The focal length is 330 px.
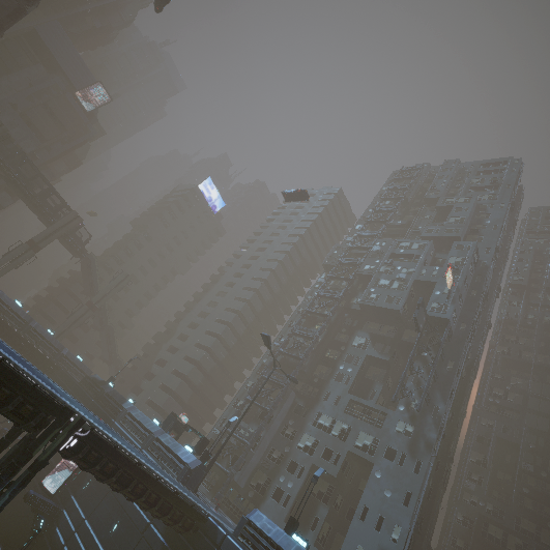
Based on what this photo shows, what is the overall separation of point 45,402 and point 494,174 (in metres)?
75.9

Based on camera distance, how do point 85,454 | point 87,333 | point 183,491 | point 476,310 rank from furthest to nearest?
1. point 87,333
2. point 476,310
3. point 183,491
4. point 85,454

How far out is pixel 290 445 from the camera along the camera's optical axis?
1596 inches

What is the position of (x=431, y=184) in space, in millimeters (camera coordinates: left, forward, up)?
(-31319, 66519, 18274)

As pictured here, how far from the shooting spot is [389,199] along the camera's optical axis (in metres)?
67.9

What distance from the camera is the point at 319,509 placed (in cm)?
3601

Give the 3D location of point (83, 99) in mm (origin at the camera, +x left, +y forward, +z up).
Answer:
(41664, 68300, 38142)

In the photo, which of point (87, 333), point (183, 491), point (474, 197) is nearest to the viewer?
point (183, 491)

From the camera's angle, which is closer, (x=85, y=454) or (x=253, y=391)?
(x=85, y=454)

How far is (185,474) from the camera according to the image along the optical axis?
27446 millimetres

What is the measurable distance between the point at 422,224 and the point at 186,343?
49.1m

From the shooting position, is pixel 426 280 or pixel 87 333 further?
pixel 87 333

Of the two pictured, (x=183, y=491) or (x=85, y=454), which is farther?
(x=183, y=491)

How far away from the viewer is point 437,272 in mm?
47146

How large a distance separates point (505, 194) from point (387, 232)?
20299mm

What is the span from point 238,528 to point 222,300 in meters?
48.3

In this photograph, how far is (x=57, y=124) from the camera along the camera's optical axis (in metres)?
63.5

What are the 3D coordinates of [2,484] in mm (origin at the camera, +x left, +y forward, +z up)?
(12192, 15066, -9299)

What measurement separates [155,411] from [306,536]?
98.5ft

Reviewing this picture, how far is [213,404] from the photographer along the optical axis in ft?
208

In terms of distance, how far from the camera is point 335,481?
37351 millimetres

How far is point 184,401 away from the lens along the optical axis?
56.9m

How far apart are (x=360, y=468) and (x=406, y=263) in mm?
28268
